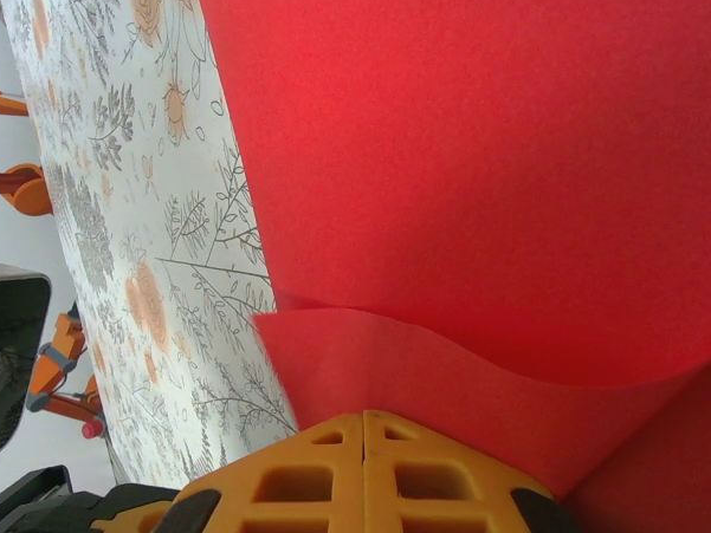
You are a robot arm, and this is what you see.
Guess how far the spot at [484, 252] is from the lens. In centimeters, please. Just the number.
6.4

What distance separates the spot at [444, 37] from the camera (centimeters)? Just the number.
6.1

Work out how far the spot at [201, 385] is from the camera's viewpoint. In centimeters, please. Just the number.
19.5

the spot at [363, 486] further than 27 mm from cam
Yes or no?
Yes

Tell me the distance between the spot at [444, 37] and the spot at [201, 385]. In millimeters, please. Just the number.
174

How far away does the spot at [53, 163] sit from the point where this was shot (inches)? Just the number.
16.6

